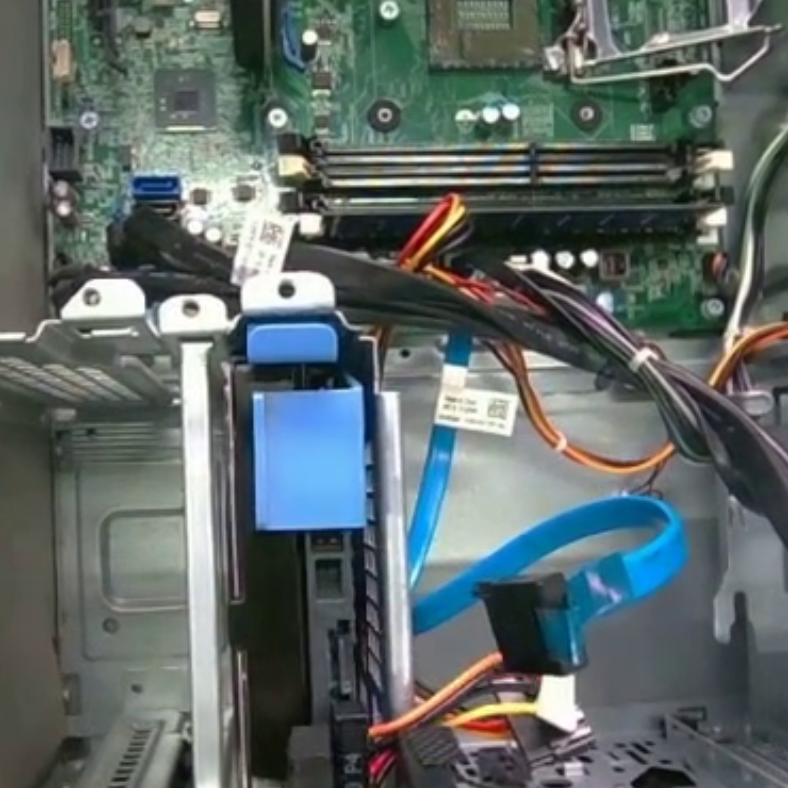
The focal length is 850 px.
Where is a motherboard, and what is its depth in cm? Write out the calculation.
Pixel: (337, 75)
Endpoints: (50, 127), (716, 127)
Span in the image = 716 − 50 = 666 px
Physical span ≈ 24.0 cm
Distance from the camera = focal length × physical span / span in the image = 850 × 24.0 / 666 = 30.6 cm
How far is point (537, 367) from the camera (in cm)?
31.6
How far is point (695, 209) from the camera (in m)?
0.279
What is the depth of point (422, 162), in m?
0.297
